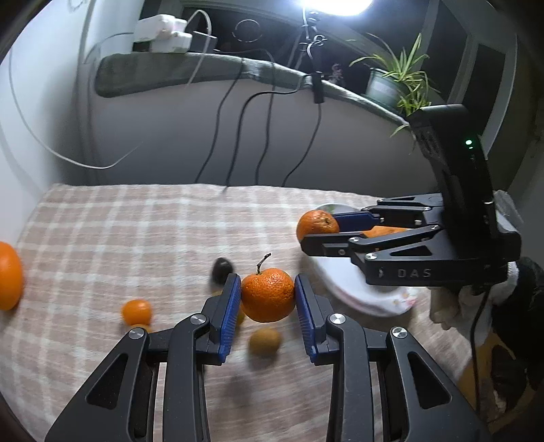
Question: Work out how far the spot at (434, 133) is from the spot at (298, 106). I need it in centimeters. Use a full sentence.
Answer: The distance from the spot at (434, 133) to the spot at (298, 106) is 36.2 centimeters.

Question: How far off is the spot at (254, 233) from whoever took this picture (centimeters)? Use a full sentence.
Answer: In camera coordinates, the spot at (254, 233) has a depth of 25.9 centimeters.

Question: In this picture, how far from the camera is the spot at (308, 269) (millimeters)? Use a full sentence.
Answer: The spot at (308, 269) appears at a camera distance of 240 millimeters.

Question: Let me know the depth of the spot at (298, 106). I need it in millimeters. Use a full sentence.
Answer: From where the picture was taken, the spot at (298, 106) is about 383 millimeters away.

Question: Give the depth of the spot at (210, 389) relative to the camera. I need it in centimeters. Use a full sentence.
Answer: Seen from the camera, the spot at (210, 389) lies at a depth of 12.0 centimeters.

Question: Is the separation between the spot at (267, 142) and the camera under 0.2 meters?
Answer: no

